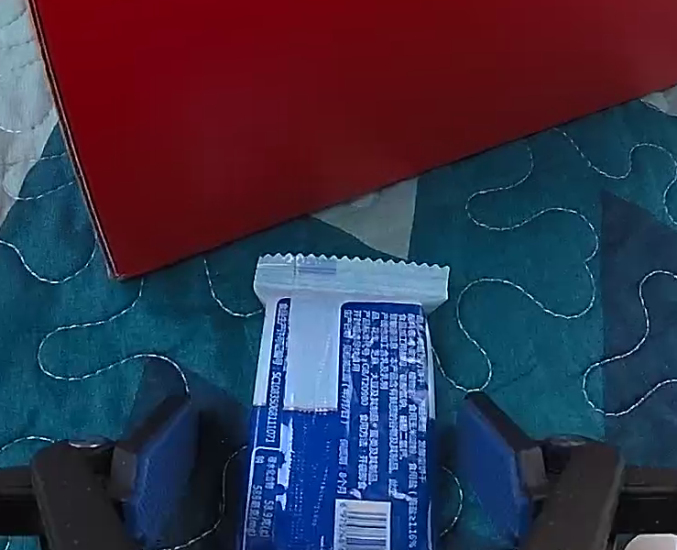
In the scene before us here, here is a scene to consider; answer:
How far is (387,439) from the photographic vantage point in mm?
146

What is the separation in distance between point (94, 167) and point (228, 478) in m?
0.078

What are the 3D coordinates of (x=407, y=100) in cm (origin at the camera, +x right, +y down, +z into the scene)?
(1.8, -4.4, 17.1)

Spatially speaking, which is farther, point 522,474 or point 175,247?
point 175,247

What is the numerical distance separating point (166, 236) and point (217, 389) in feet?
0.135

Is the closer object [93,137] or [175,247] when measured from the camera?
[93,137]

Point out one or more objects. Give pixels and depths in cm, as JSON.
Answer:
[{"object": "red cardboard box", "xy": [410, 37], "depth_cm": 15.1}]

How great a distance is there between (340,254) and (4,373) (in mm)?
98

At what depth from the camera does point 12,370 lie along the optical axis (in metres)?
0.165

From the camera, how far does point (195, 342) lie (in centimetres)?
17.4

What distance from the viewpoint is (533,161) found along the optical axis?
8.49 inches

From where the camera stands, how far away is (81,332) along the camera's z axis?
173 millimetres

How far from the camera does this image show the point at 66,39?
0.361 feet

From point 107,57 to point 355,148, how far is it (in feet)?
0.257

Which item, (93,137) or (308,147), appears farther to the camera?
(308,147)

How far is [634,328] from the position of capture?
0.185 meters

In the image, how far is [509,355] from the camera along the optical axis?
17.8 cm

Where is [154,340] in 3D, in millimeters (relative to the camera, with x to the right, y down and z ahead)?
(-48, 17, 174)
